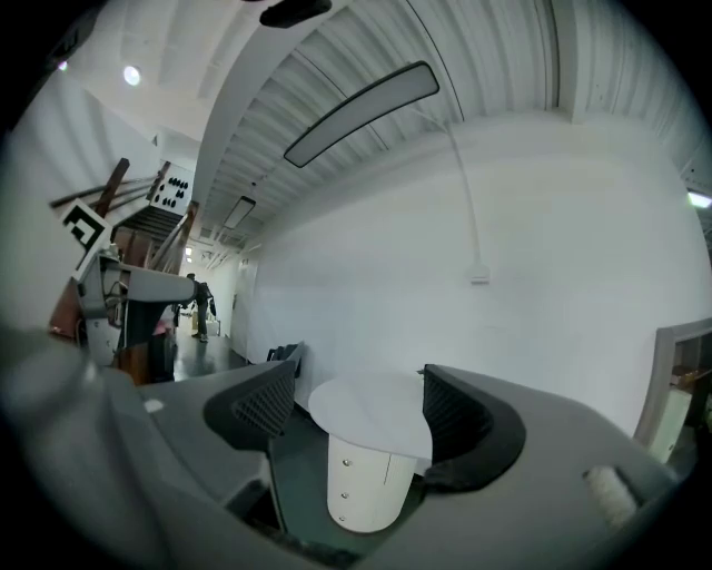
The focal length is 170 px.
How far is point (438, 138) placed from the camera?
100.9 cm

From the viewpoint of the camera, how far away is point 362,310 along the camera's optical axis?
114.7 cm

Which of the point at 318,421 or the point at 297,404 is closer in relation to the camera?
the point at 318,421

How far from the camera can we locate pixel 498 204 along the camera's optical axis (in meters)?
0.732

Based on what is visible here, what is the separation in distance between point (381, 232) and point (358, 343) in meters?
0.801

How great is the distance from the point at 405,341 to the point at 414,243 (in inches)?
23.52

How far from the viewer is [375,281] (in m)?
1.129

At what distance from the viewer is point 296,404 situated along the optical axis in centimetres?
137.0

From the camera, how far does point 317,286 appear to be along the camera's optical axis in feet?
4.841

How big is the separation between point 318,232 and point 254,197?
1426 mm

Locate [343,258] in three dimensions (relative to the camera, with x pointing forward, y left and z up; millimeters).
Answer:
(1348, 148, 182)

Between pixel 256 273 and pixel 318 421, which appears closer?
pixel 318 421

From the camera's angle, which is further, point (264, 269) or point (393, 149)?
point (264, 269)

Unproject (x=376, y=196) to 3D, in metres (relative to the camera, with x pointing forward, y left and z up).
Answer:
(1.267, -0.122, 0.684)

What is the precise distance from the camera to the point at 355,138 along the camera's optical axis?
1.214 m

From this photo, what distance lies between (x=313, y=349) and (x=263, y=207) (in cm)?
234.0

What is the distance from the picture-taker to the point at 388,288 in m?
1.059

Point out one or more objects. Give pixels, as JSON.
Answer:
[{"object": "drawers", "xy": [358, 473]}]
